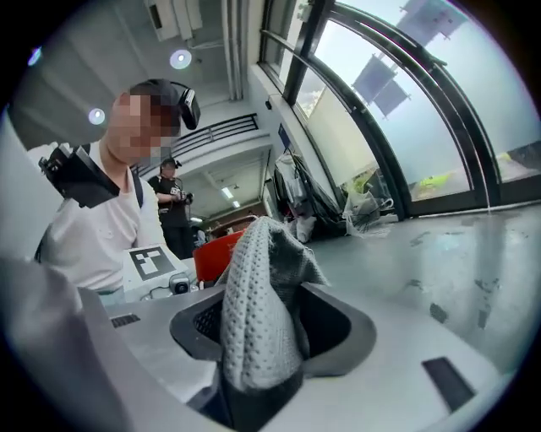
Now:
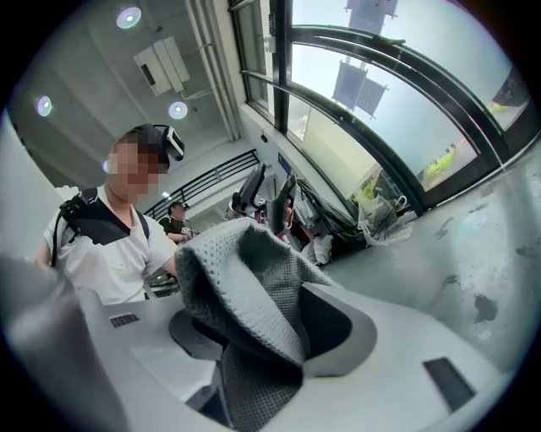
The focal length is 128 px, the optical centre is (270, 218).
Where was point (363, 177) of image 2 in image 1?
[358, 170]
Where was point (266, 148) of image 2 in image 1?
[268, 115]
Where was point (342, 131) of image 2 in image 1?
[352, 121]
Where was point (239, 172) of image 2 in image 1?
[234, 135]
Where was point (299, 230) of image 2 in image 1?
[285, 206]
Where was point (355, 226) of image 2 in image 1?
[339, 214]
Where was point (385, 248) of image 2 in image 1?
[362, 240]
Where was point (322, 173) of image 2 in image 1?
[320, 155]
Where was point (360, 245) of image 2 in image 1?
[340, 232]
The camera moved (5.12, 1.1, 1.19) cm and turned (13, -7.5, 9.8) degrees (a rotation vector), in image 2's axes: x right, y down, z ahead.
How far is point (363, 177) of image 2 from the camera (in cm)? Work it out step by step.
In image 1: (358, 170)
Lens distortion: too large to triangulate
Estimated depth ~ 132.9 cm
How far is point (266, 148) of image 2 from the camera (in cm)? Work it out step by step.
In image 1: (268, 115)
Lens distortion: too large to triangulate
Estimated depth ~ 270.9 cm
